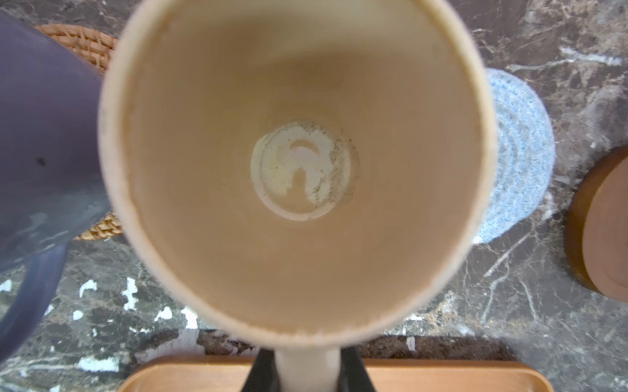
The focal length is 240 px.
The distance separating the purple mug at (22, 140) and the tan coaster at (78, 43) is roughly 0.096m.
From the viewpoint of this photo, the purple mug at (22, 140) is 0.060m away.
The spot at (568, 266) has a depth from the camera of 0.190m.
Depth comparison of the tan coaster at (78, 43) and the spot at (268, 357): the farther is the tan coaster at (78, 43).
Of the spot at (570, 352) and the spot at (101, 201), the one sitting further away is the spot at (570, 352).
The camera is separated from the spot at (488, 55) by 0.154m.
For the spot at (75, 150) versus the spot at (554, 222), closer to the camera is the spot at (75, 150).
